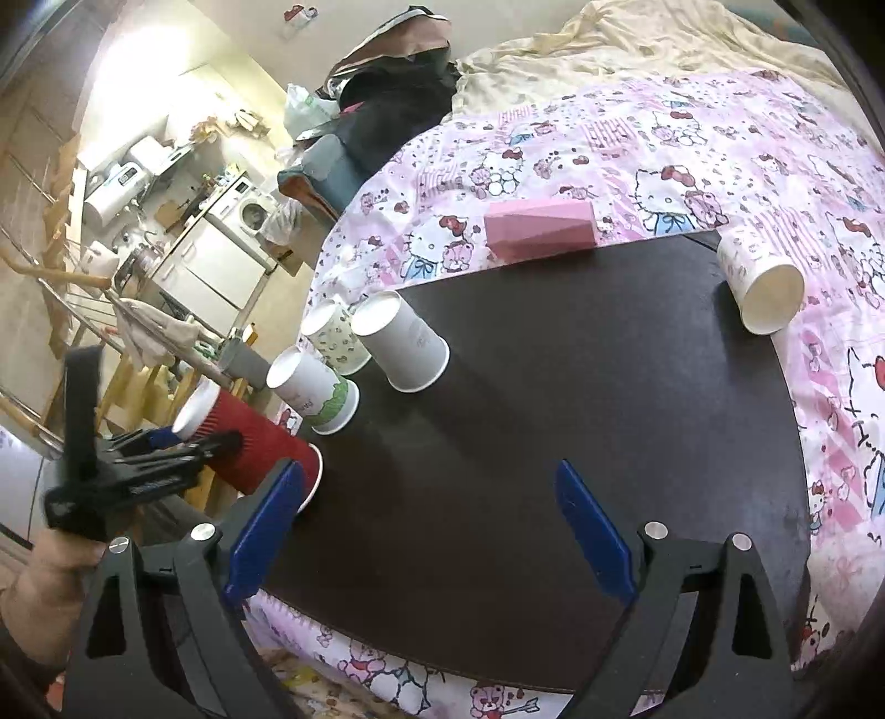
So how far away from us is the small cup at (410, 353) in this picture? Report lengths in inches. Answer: Around 11.9 in.
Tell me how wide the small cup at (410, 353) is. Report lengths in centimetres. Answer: 5.6 cm, roughly.
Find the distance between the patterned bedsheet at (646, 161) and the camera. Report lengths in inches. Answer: 13.1 in.
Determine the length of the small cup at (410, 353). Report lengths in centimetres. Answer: 10.0 cm end to end.
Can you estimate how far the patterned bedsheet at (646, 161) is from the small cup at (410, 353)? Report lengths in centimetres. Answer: 42.0 cm or so.
